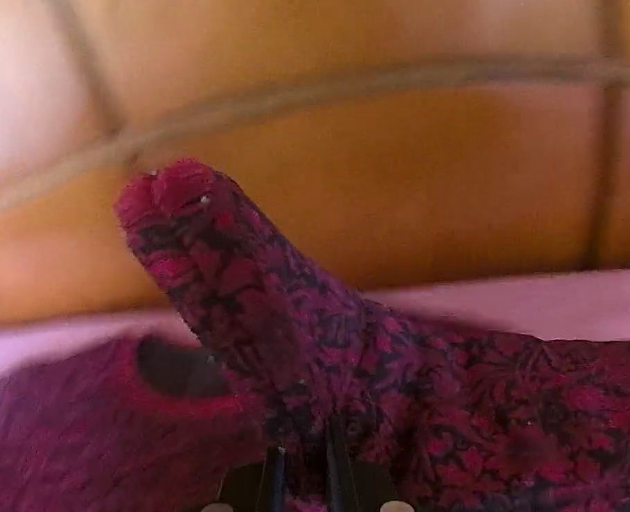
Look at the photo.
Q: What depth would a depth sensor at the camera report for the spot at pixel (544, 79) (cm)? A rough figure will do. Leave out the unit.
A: 28
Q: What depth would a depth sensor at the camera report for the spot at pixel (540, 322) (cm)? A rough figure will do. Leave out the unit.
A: 26
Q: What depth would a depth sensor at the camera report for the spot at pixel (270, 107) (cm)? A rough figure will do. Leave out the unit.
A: 33
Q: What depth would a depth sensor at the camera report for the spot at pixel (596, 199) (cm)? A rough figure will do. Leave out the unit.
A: 33
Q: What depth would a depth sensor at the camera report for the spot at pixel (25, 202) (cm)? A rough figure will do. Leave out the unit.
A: 40
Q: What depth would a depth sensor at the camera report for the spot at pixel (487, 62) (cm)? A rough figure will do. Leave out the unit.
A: 28
